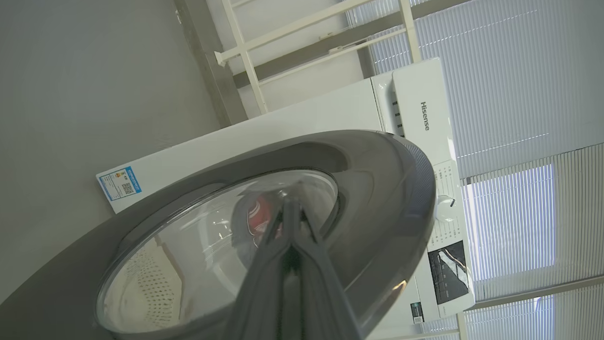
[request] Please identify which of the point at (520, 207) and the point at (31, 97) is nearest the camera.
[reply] The point at (31, 97)
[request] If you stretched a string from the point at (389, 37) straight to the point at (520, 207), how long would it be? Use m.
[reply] 1.027 meters
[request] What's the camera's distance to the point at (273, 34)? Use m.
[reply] 1.057 meters
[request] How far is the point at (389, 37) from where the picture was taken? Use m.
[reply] 1.045 meters
